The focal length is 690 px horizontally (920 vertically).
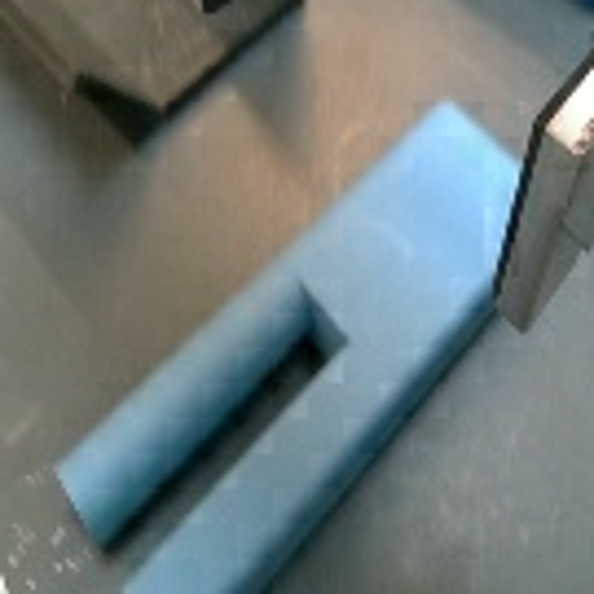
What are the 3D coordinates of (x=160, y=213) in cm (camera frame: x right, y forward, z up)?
(-4.6, 23.7, 2.2)

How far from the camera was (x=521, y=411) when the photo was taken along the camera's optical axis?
0.203 metres

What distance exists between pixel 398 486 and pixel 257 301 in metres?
0.056

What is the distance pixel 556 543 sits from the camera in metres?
0.186

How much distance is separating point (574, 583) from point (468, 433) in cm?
4.0

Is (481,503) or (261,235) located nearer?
(481,503)

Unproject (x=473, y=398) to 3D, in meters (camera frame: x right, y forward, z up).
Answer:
(0.053, 0.205, -0.023)

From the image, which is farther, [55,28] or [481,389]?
[55,28]

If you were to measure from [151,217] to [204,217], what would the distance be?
0.71 inches

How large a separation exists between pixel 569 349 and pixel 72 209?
0.551 feet

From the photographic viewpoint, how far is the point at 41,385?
21.0 cm

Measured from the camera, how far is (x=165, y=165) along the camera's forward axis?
0.246 m

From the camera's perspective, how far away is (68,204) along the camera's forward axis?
0.239m

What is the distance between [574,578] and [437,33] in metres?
0.166

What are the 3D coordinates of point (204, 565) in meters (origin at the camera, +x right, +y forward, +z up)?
(-0.022, 0.167, -0.048)

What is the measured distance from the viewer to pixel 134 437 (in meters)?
0.182

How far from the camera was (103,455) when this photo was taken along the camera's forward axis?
0.180 meters

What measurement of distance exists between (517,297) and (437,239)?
80 mm

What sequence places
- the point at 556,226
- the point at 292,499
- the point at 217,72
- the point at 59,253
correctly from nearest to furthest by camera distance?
1. the point at 556,226
2. the point at 292,499
3. the point at 59,253
4. the point at 217,72

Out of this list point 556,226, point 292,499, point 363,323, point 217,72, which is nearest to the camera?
point 556,226

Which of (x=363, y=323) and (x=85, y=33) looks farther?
(x=85, y=33)

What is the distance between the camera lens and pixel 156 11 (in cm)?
27.0

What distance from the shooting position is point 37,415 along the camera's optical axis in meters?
0.206
